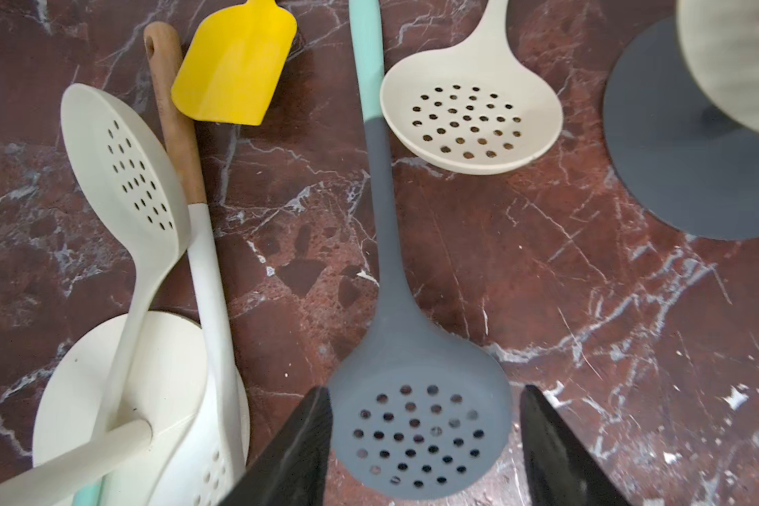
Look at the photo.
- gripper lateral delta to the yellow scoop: left: 130 millimeters
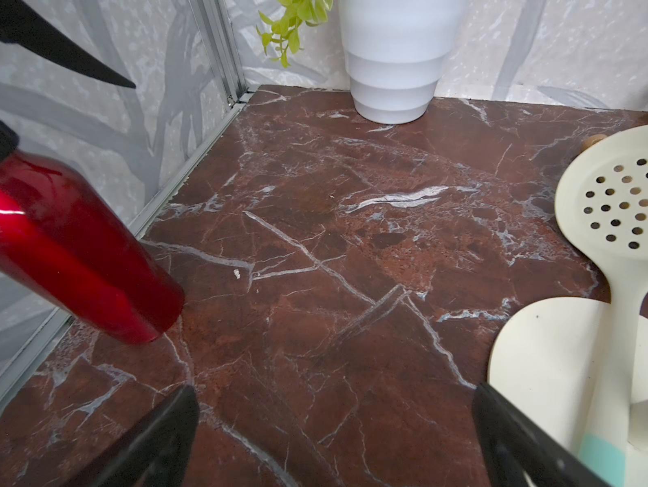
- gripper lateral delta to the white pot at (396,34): right: 53 millimeters
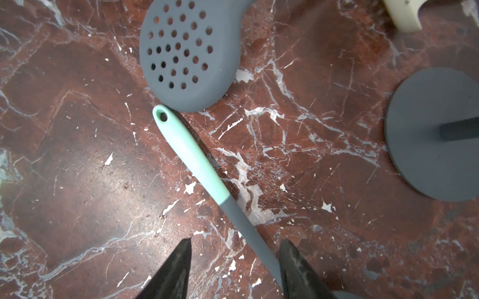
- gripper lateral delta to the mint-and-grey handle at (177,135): left: 55 millimeters
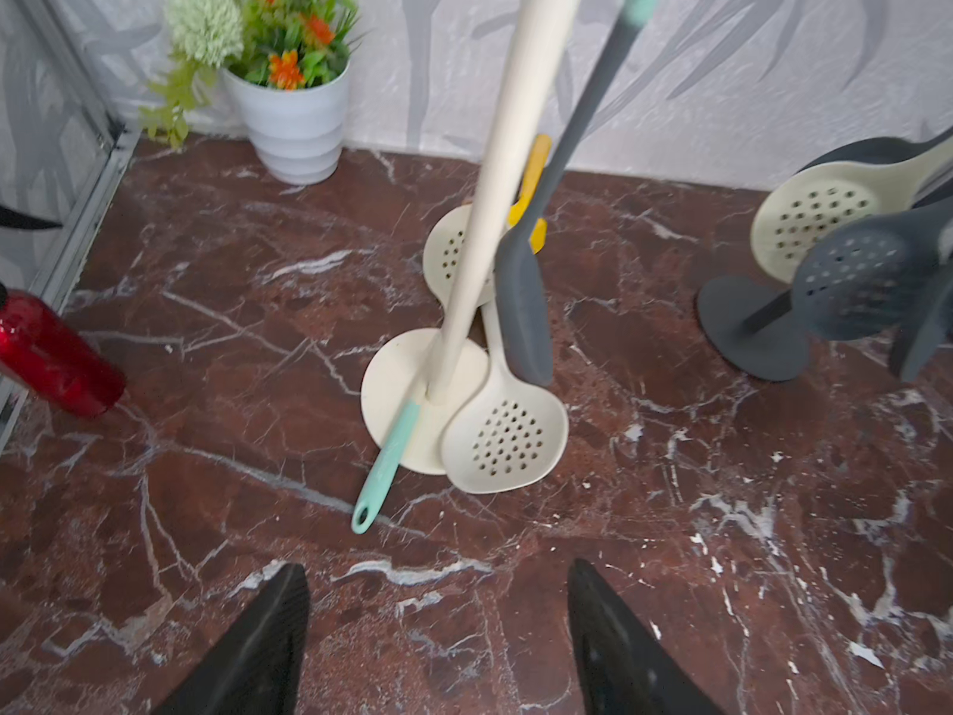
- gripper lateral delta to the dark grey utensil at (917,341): right: 380 millimeters
